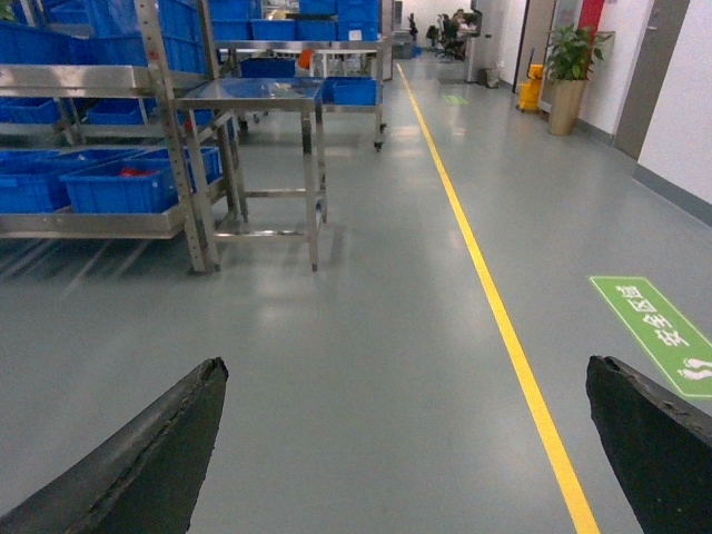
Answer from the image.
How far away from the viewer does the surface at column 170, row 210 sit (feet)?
roughly 6.0 ft
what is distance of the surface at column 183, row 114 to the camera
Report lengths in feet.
roughly 5.8 ft
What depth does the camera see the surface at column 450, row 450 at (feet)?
roughly 4.1 ft
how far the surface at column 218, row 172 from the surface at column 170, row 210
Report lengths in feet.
roughly 2.5 ft
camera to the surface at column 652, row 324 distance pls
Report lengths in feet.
roughly 5.8 ft
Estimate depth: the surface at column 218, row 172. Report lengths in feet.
roughly 8.3 ft
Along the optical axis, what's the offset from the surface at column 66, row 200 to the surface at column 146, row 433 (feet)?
roughly -6.0 ft
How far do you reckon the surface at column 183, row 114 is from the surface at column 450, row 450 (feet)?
roughly 5.2 ft
